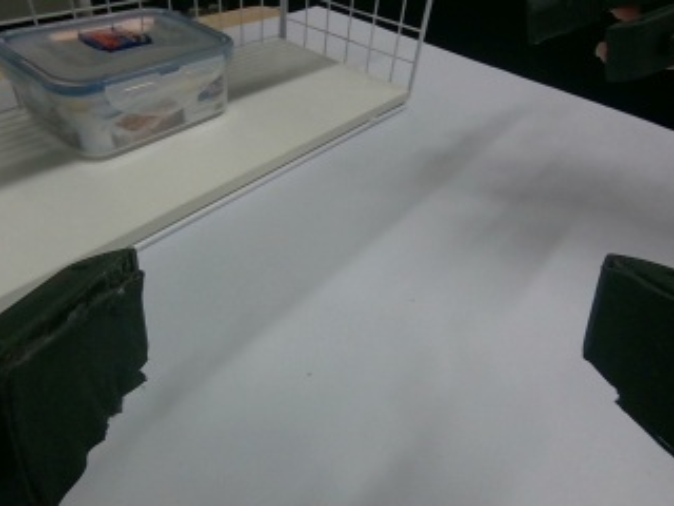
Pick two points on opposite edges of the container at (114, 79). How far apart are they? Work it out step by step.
Physical size ≈ 12.7 cm
Edge pixels: (20, 100), (228, 65)
Size in pixels = √((228 − 20)² + (100 − 65)²) = 211 px
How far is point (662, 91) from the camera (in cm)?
48.7
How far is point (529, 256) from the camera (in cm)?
27.5
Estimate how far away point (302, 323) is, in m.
0.220
